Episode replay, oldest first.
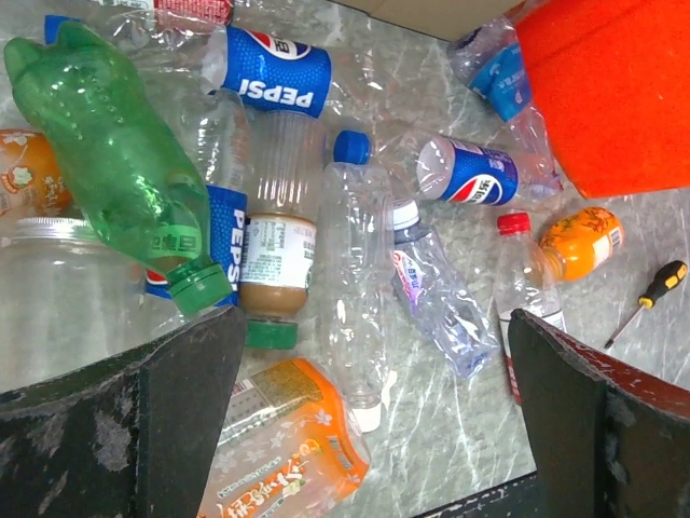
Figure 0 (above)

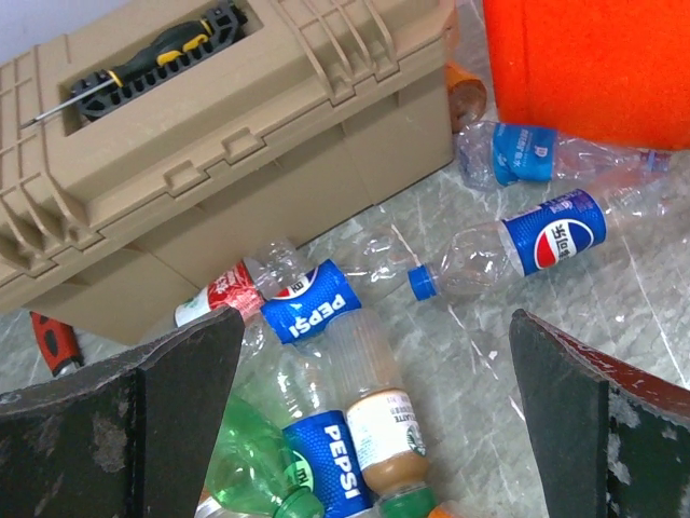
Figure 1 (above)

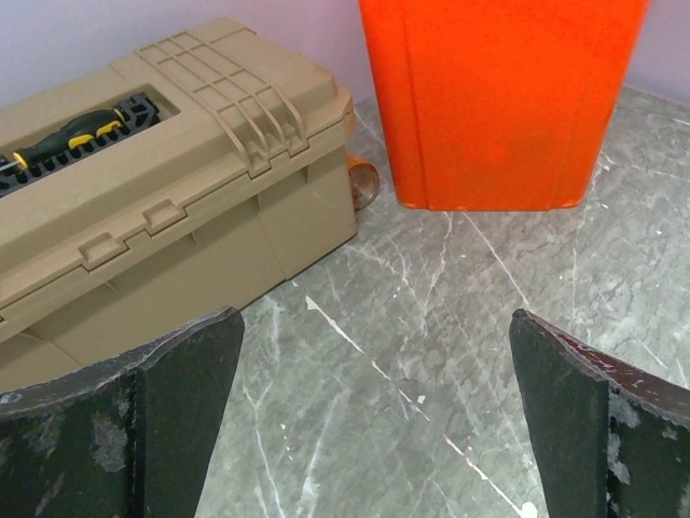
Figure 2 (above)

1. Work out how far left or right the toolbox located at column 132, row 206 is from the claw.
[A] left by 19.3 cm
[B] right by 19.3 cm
A
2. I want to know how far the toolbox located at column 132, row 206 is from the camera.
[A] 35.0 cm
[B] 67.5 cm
A
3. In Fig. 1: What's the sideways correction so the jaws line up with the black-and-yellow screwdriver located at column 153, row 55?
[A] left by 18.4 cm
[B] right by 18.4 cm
A
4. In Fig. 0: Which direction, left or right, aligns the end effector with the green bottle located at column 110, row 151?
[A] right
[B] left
B
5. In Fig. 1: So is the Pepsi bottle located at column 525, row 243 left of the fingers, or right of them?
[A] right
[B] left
A
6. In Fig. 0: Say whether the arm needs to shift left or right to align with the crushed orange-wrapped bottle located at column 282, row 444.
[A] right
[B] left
B
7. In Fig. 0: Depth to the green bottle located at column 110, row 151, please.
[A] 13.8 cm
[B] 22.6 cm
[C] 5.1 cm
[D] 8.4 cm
B
